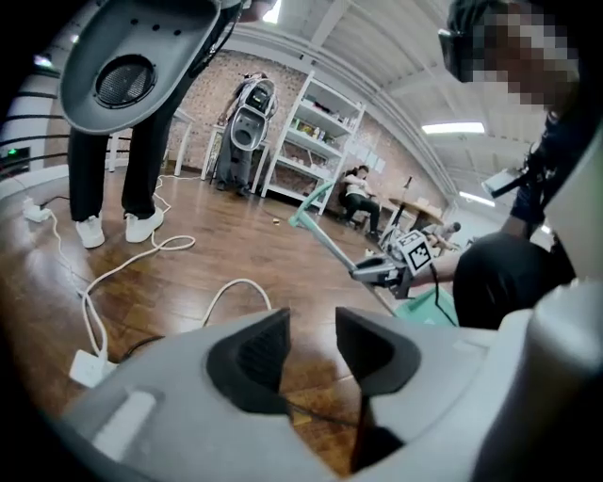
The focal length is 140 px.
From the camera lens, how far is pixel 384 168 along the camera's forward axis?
274.4 centimetres

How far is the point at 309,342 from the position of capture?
317 mm

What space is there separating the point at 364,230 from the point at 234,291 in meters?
2.630

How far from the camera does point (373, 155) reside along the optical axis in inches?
100.58

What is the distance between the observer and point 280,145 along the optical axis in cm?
160.4

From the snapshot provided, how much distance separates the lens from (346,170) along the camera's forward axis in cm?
255.7

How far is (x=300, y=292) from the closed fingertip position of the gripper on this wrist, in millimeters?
397

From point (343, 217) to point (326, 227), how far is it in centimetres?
111.6

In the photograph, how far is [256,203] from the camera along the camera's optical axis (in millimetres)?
1386

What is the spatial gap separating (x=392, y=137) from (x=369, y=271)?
363.5cm

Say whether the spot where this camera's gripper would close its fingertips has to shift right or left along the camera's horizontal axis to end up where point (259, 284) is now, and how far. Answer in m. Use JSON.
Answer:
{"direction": "left", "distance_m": 0.164}

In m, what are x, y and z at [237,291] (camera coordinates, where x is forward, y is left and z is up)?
(0.380, 0.204, -0.153)

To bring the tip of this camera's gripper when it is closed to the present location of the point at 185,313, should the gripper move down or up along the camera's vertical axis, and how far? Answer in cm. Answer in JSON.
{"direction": "down", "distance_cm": 11.9}

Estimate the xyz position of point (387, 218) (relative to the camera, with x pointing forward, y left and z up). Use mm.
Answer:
(3430, -2124, 550)

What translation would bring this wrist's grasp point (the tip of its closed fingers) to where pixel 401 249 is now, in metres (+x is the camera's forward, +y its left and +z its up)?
(0.173, -0.204, 0.032)

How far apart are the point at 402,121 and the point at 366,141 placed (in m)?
0.918

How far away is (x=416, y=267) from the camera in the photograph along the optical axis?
266mm

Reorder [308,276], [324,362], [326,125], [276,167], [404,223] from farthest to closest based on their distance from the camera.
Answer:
1. [404,223]
2. [276,167]
3. [326,125]
4. [308,276]
5. [324,362]

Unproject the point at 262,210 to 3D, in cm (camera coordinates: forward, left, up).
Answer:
(124.4, 40.7, 26.8)

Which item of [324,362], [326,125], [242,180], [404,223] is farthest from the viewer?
[404,223]

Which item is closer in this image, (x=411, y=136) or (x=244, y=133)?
(x=244, y=133)

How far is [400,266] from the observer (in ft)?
0.909

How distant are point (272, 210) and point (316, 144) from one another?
1.208 metres

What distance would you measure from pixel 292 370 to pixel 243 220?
840mm

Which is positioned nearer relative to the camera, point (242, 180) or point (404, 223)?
point (242, 180)

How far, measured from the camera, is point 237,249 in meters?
0.565

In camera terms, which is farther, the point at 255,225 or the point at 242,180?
the point at 242,180
